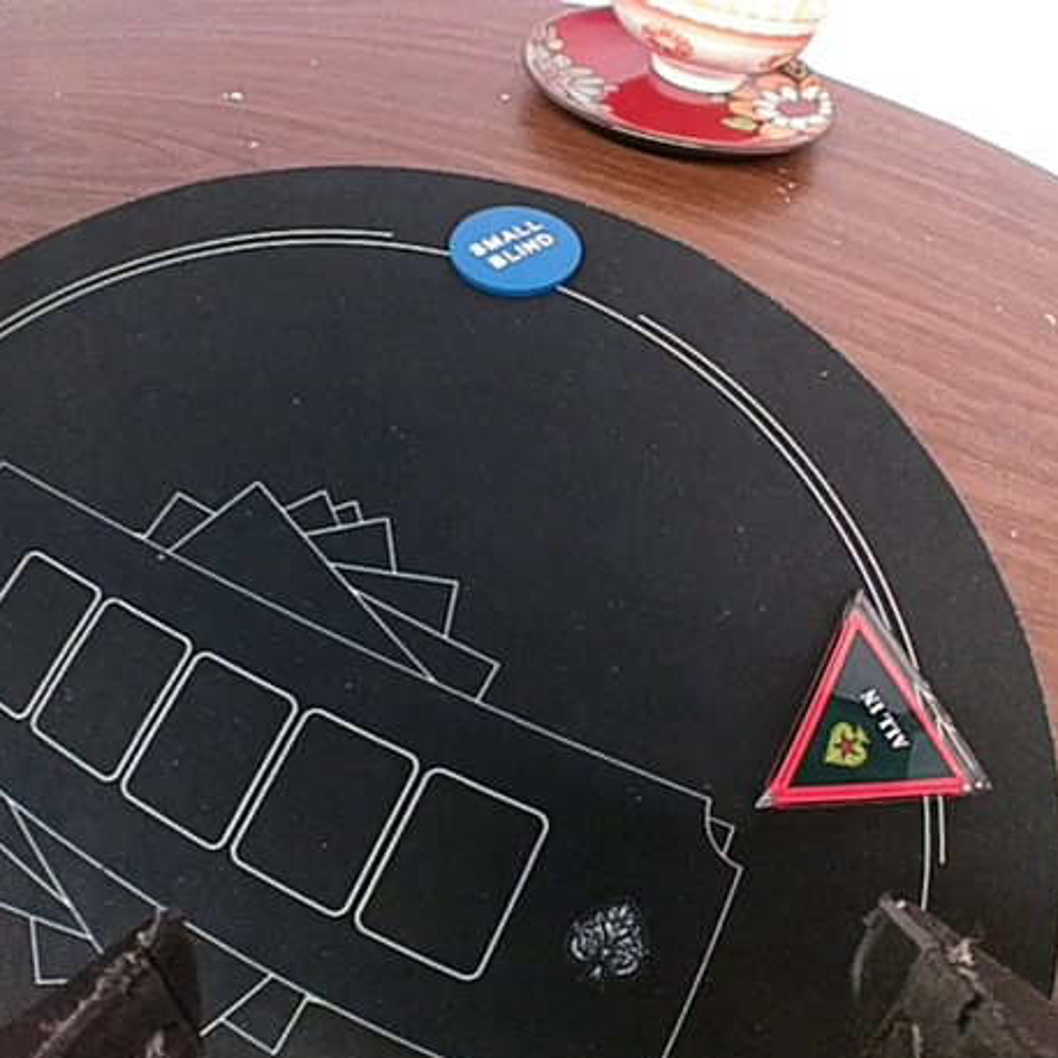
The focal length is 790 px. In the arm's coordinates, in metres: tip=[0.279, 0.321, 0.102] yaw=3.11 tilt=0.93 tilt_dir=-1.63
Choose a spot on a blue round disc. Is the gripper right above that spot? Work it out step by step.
Blue round disc: pixel (515, 253)
Spot straight below the gripper: (519, 962)
Gap right in the picture ≈ 0.000 m
Gap up in the picture ≈ 0.232 m
Picture right, in the arm's axes = (cos(yaw), sin(yaw)) = (cos(3.11), sin(3.11)) = (-1.000, 0.032)
Picture up, in the arm's axes = (-sin(yaw), cos(yaw)) = (-0.032, -1.000)
Move = gap right × picture right + gap up × picture up = 0.000 × (-1.000, 0.032) + 0.232 × (-0.032, -1.000) = (-0.007, -0.232) m
Goal = tip + move = (0.279, 0.321) + (-0.007, -0.232) = (0.272, 0.089) m
Length of the move = √((-0.007)² + (-0.232)²) = 0.232 m
Lined up (within 0.02 m)? 0.232 ≥ 0.02, so no
